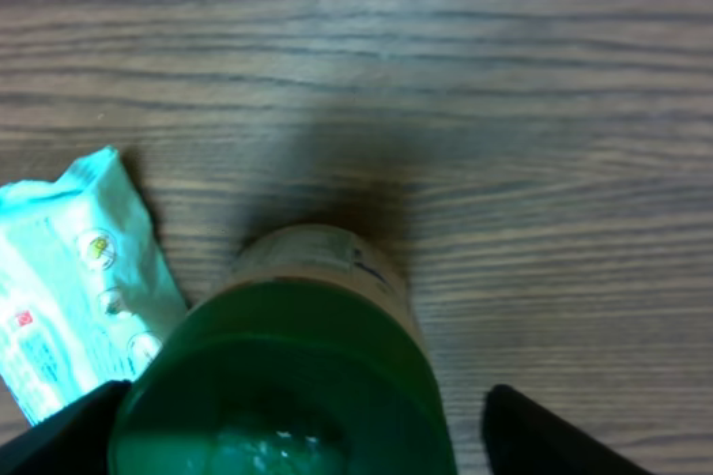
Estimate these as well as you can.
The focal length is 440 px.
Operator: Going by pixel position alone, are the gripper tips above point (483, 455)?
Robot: yes
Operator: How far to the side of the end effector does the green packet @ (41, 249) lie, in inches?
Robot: left by 3.3
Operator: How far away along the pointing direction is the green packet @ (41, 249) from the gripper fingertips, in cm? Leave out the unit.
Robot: 4.9
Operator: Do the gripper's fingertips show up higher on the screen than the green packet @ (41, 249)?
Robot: no
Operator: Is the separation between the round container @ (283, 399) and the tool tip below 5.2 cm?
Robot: yes
